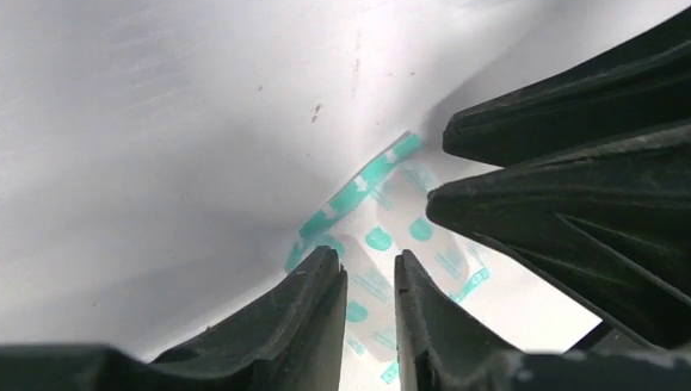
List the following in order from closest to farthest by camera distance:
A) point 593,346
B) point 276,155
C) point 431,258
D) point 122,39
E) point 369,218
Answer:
point 122,39 → point 276,155 → point 369,218 → point 431,258 → point 593,346

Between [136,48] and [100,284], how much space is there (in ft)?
0.200

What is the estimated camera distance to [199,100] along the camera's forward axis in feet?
0.446

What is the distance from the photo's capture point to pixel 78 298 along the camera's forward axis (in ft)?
0.449

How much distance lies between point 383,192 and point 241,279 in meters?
0.055

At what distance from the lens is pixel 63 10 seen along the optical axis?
0.115 meters

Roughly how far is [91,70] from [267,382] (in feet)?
0.297

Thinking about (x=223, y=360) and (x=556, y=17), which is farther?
(x=556, y=17)

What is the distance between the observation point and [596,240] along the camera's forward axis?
133 mm

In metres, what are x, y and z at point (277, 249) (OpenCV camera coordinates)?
(-0.021, 0.017, 0.164)

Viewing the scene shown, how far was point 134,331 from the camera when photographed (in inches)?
5.82

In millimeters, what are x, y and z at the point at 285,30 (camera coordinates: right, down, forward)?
(-16, -45, 142)

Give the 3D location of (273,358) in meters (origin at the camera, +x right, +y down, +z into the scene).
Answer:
(-0.010, 0.023, 0.073)

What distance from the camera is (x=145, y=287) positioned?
0.145m

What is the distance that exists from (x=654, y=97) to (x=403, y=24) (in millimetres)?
75

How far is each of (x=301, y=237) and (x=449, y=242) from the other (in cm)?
6.8

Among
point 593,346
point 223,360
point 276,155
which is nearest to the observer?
point 223,360

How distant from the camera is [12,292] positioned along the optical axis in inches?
5.05

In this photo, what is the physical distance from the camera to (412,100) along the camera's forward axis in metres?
0.172

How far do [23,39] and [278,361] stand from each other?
0.296 ft

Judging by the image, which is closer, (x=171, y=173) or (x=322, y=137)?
(x=171, y=173)

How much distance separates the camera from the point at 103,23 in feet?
0.391
